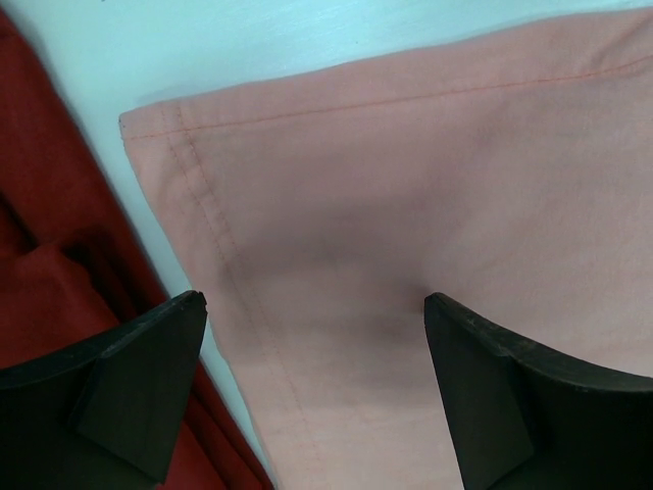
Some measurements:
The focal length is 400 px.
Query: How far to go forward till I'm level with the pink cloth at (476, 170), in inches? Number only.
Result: 1.0
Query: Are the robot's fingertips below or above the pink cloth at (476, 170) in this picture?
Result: below
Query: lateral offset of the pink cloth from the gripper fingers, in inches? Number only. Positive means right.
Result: 2.2
